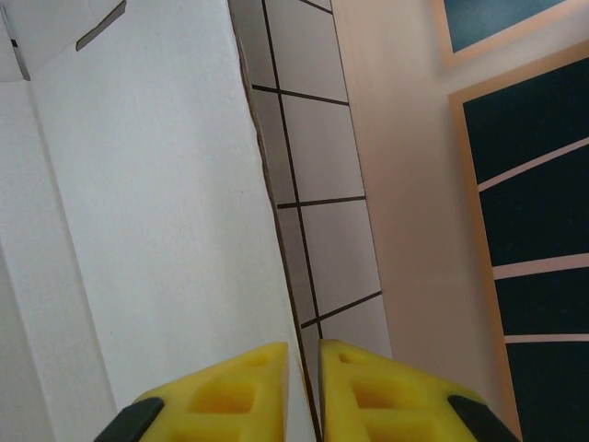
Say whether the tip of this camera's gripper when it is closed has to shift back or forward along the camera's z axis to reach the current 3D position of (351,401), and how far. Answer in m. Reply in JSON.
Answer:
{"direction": "back", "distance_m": 0.031}

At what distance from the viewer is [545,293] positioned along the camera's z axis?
275 millimetres

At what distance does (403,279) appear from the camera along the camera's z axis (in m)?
0.36

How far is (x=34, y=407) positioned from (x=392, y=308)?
0.30 metres

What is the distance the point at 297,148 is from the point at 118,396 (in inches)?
8.93

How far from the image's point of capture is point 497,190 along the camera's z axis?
291mm

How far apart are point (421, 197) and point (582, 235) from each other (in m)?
0.12

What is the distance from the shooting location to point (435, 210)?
1.078 feet

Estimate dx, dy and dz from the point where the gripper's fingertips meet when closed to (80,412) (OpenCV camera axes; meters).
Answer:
(-0.113, 0.063, 0.094)

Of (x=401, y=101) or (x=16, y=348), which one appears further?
(x=401, y=101)

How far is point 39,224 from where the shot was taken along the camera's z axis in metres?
0.18

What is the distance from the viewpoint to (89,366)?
7.45 inches

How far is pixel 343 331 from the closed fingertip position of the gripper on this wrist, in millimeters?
250

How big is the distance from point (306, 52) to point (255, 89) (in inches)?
3.37

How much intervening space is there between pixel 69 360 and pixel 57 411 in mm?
25

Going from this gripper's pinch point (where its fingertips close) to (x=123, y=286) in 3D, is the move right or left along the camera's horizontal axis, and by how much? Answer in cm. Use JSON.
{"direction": "left", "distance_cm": 8.3}

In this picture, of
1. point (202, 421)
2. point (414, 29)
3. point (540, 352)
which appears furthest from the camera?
point (414, 29)

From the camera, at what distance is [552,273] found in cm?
27.0

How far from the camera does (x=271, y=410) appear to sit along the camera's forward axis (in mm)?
60

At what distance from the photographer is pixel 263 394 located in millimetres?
65

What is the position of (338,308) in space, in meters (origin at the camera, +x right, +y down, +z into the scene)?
(0.040, 0.076, 0.331)

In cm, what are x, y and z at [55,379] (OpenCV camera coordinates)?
(-12.1, 7.8, 18.2)

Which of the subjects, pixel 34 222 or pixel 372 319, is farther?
pixel 372 319

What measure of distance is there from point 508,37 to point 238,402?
1.053 feet

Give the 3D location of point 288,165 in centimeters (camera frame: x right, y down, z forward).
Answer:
(-0.5, -5.1, 31.1)

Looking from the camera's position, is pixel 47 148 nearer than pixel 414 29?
Yes

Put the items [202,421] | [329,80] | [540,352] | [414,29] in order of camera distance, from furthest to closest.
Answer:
[329,80] > [414,29] > [540,352] > [202,421]
